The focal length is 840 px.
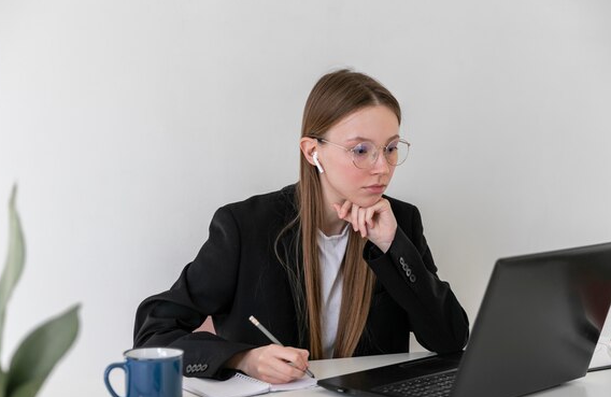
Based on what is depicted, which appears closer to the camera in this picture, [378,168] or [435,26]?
[378,168]

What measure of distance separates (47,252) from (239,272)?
0.52m

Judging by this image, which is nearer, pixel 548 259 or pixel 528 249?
pixel 548 259

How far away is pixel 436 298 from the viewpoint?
198 cm

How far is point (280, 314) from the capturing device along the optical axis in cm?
209

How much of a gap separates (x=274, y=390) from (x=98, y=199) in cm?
91

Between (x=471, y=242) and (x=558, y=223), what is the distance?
1.04 ft

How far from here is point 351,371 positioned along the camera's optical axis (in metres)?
1.72

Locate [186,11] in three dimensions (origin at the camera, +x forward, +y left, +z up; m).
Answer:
(2.26, 0.32, 0.51)

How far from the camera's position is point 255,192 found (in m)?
2.41

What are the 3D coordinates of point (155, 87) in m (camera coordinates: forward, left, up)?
(2.25, 0.40, 0.30)

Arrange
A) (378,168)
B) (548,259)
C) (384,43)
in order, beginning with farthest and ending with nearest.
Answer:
1. (384,43)
2. (378,168)
3. (548,259)

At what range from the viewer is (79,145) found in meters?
2.18

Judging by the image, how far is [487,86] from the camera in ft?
8.79

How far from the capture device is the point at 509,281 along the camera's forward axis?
1.28 metres

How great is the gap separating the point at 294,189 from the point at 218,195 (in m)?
0.26

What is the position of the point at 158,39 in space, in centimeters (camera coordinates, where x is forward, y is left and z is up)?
(224, 39, 43)

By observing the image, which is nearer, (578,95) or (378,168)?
(378,168)

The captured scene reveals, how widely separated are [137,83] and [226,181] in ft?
1.21

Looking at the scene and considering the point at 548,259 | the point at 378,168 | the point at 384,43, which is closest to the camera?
the point at 548,259

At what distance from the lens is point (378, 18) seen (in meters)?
2.53

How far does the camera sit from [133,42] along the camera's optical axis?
221 cm

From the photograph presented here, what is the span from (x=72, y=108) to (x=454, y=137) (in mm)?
1183
